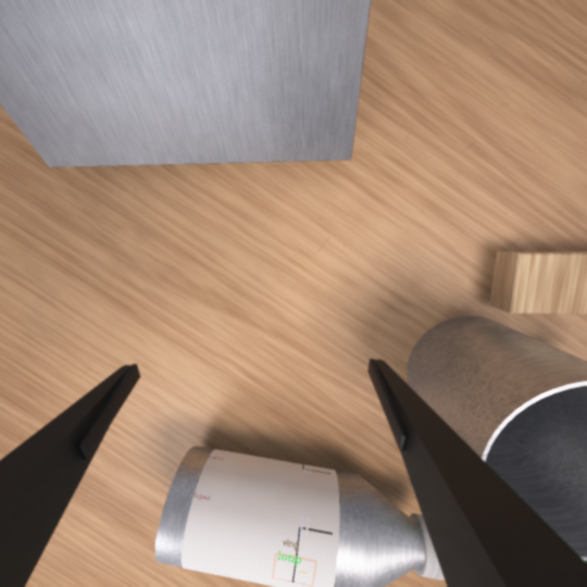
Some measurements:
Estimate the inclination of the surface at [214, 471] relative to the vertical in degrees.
about 9 degrees
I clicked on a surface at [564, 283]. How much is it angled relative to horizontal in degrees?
about 0 degrees
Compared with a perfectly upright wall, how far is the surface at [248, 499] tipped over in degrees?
about 32 degrees
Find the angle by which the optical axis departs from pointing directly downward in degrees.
about 11 degrees
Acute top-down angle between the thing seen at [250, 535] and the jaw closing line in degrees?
about 8 degrees
